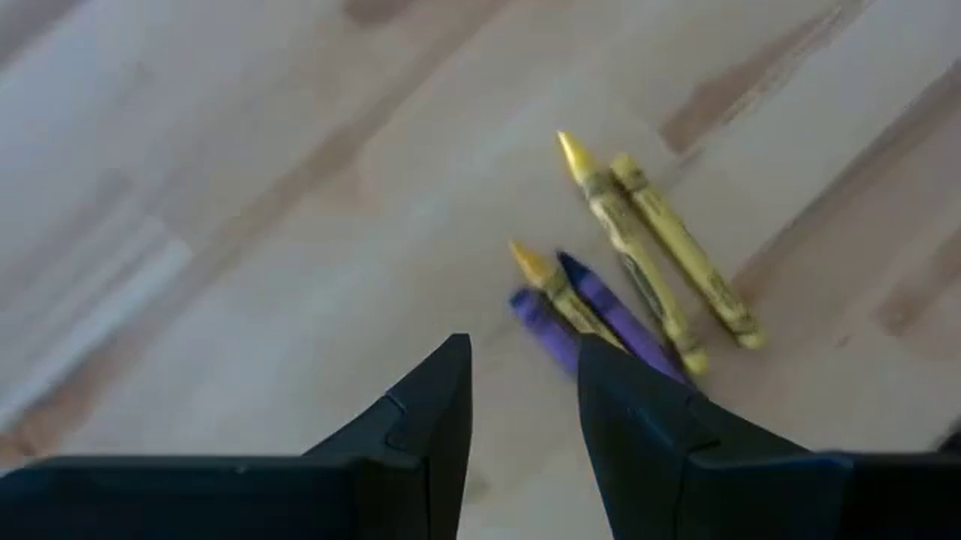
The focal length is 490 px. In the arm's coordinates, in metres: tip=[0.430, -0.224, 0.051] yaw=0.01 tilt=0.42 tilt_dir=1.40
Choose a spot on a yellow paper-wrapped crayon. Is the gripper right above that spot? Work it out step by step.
Yellow paper-wrapped crayon: at (545, 276)
Spot straight below the gripper: (501, 340)
Gap right in the picture ≈ 0.014 m
Gap up in the picture ≈ 0.022 m
Picture right, in the arm's axes = (cos(yaw), sin(yaw)) = (cos(0.01), sin(0.01)) = (1.000, 0.010)
Picture up, in the arm's axes = (-sin(yaw), cos(yaw)) = (-0.010, 1.000)
Move = gap right · picture right + gap up · picture up = 0.014 · (1.000, 0.010) + 0.022 · (-0.010, 1.000) = (0.014, 0.022) m
Target = tip + move = (0.430, -0.224) + (0.014, 0.022) = (0.444, -0.202) m
Distance to move = √(0.014² + 0.022²) = 0.026 m
Lined up (within 0.02 m)? 0.026 ≥ 0.02, so no
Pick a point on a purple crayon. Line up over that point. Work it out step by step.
Purple crayon: at (635, 336)
Spot straight below the gripper: (501, 340)
Gap right in the picture ≈ 0.044 m
Gap up in the picture ≈ 0.002 m
Picture right, in the arm's axes = (cos(yaw), sin(yaw)) = (cos(0.01), sin(0.01)) = (1.000, 0.010)
Picture up, in the arm's axes = (-sin(yaw), cos(yaw)) = (-0.010, 1.000)
Move = gap right · picture right + gap up · picture up = 0.044 · (1.000, 0.010) + 0.002 · (-0.010, 1.000) = (0.044, 0.002) m
Target = tip + move = (0.430, -0.224) + (0.044, 0.002) = (0.474, -0.222) m
Distance to move = √(0.044² + 0.002²) = 0.044 m
Lined up to begin with (within 0.02 m)? 0.044 ≥ 0.02, so no
